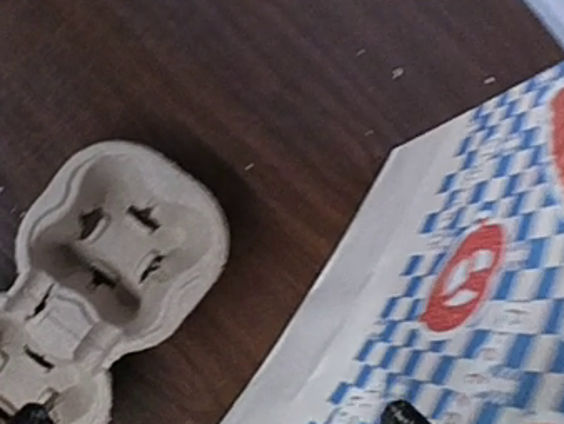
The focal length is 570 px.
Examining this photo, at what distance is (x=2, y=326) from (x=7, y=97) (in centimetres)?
14.7

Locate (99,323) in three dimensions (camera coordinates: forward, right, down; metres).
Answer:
(0.298, -0.099, 0.063)

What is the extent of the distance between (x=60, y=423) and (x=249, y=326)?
132 millimetres

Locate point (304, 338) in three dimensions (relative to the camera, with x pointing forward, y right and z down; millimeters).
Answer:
(330, 14, 74)

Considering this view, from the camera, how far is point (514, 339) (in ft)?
0.556

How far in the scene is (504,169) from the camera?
240mm

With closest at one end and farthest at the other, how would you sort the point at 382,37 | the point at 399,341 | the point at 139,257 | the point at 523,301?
the point at 523,301, the point at 399,341, the point at 139,257, the point at 382,37

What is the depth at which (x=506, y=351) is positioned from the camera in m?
0.170

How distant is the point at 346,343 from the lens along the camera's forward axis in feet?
0.934

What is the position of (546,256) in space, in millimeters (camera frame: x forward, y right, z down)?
(178, 89, 17)

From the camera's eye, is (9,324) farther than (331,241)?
No

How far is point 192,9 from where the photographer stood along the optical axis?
0.372m

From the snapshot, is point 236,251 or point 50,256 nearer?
point 50,256

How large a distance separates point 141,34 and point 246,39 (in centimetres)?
7.3

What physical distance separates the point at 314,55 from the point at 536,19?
22.8 centimetres

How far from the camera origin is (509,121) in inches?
10.22

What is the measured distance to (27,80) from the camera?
33.6 centimetres

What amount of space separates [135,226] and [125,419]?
12.4cm

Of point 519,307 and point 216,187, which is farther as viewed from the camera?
point 216,187

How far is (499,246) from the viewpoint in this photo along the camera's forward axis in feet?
0.693

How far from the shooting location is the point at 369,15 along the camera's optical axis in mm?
410

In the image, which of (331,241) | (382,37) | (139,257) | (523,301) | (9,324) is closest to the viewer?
(523,301)

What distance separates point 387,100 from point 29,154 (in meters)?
0.253
